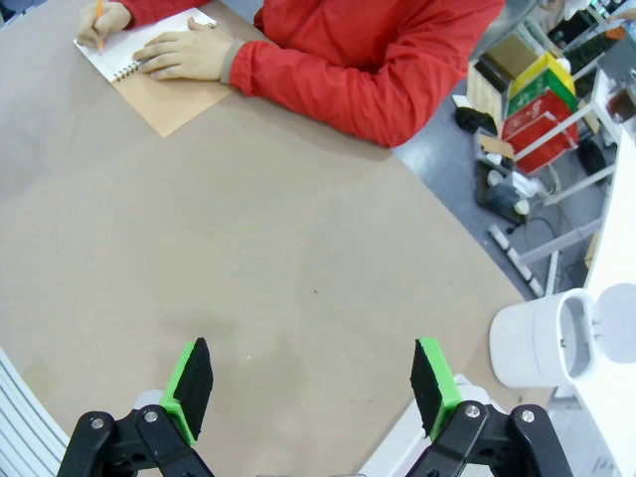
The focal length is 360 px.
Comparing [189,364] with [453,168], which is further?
[453,168]

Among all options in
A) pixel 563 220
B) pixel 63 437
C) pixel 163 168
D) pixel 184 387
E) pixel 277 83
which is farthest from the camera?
pixel 563 220

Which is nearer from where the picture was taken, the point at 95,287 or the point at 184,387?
the point at 184,387

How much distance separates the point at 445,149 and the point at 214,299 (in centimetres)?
173.0

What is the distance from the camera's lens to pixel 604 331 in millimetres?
404

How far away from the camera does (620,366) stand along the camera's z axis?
0.610 m

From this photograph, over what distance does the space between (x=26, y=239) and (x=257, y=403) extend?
0.348 metres

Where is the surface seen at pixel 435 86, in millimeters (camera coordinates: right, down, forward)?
(165, -224, 457)

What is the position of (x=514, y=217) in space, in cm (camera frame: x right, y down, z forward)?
(108.5, -16.1, 180.0)

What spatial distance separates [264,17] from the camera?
20.54 inches

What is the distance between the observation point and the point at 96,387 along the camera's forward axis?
32.9 centimetres

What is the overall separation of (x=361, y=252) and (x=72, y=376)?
392mm

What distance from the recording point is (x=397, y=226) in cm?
50.6

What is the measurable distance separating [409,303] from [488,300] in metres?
0.150

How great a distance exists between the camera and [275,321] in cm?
41.6

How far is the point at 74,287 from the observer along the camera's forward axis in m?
0.351

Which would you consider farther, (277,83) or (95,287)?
(277,83)

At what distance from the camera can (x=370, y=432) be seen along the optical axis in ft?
1.340

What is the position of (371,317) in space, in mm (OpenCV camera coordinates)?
(67, 91, 453)

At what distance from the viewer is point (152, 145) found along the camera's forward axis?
1.404ft

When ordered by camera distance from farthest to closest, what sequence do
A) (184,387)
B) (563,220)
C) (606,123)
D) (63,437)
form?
(563,220)
(606,123)
(63,437)
(184,387)

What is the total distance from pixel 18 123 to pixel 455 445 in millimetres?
597

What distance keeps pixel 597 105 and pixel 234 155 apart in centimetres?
183.6
